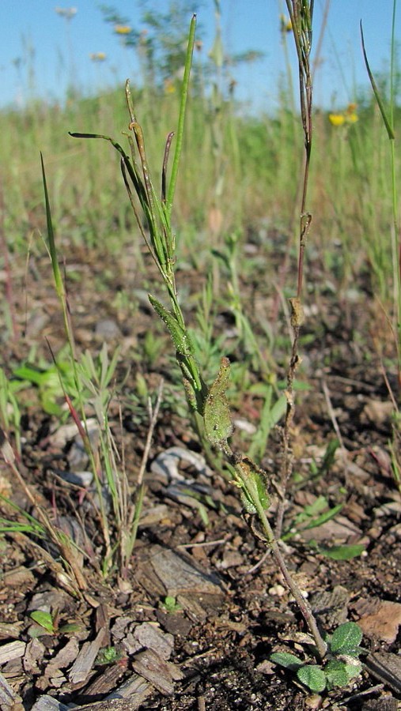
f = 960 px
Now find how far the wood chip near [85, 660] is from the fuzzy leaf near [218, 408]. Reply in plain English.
From the fuzzy leaf near [218, 408] to the wood chip near [85, 660] it is 113mm.
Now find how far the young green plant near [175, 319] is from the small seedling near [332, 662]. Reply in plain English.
From the small seedling near [332, 662] to the young green plant near [175, 319] it is 128mm.
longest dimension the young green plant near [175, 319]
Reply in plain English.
The longest visible dimension of the young green plant near [175, 319] is 188mm.
